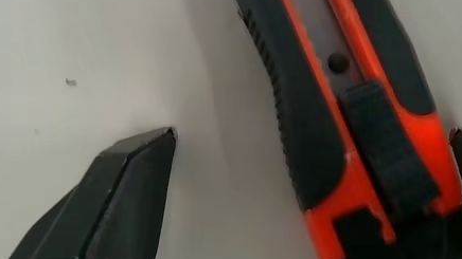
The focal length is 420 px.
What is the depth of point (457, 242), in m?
0.091
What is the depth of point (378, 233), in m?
0.087
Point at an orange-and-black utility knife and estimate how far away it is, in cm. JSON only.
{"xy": [372, 168], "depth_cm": 8.9}
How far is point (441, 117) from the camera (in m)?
0.108
